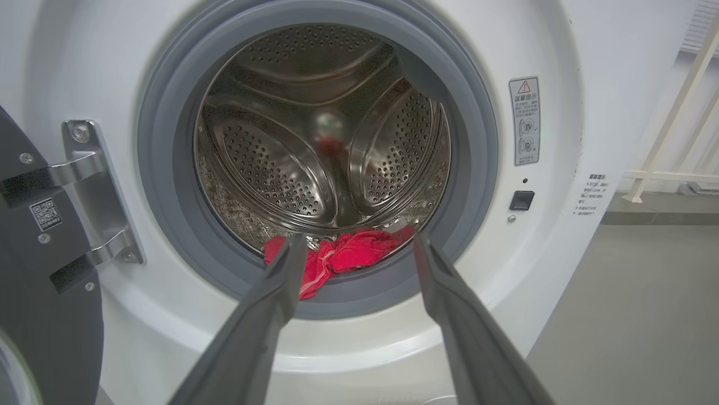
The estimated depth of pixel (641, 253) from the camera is 43.2 inches.
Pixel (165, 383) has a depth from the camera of 13.4 inches.
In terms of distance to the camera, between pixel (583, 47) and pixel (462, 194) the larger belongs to pixel (462, 194).
